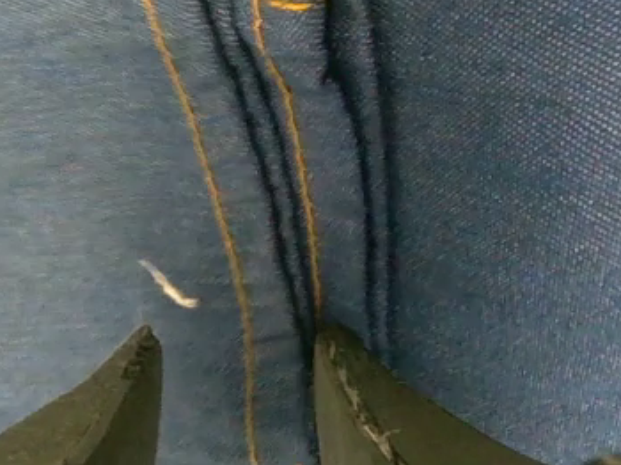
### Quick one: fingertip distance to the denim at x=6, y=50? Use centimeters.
The fingertips are 7.8 cm from the denim at x=6, y=50.

